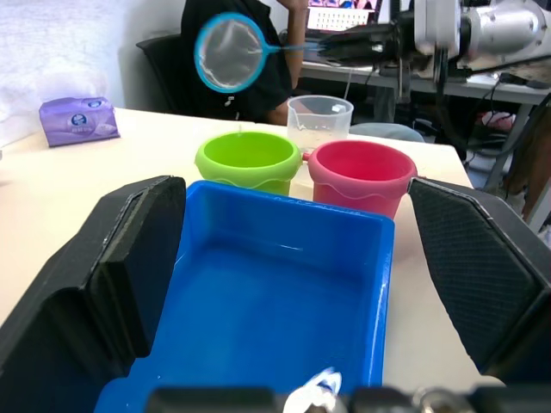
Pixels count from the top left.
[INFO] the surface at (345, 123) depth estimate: 50.7 centimetres
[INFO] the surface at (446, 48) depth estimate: 29.2 centimetres
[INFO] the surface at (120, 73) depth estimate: 85.3 centimetres
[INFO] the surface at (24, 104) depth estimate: 63.3 centimetres
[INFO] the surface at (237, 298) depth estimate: 29.1 centimetres
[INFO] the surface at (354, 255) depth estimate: 31.2 centimetres
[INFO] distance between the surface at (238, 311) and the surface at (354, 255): 11.7 centimetres
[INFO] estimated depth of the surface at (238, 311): 27.7 centimetres
